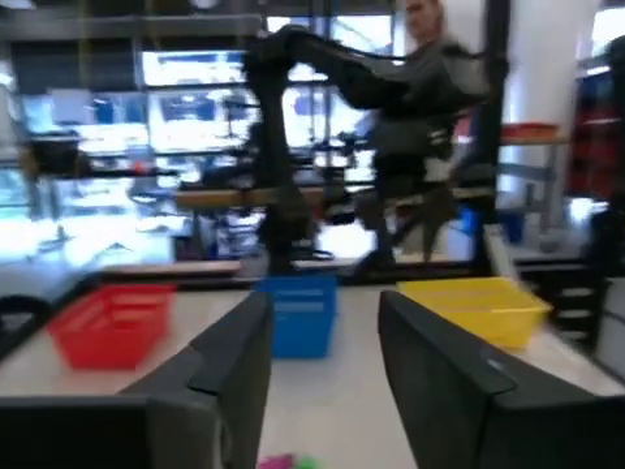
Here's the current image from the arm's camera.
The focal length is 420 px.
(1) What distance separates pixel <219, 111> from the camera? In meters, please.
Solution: About 3.79 metres
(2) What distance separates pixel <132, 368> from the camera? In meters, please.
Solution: About 0.50 metres
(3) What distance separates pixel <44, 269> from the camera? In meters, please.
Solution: About 3.53 metres
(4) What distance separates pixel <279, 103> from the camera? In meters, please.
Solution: About 0.72 metres
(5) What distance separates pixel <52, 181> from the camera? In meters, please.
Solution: About 3.83 metres
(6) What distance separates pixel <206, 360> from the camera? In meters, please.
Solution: About 0.07 metres
